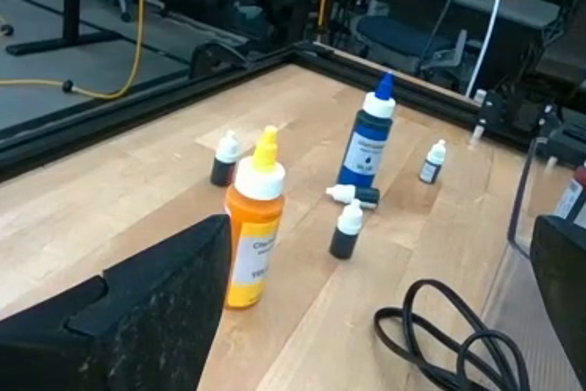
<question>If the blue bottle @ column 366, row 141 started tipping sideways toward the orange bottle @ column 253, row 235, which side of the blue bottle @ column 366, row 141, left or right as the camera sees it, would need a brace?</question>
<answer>left</answer>
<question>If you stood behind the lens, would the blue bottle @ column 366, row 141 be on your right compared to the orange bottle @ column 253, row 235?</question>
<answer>yes</answer>
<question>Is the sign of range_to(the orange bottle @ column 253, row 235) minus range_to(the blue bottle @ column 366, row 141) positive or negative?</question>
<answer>negative</answer>
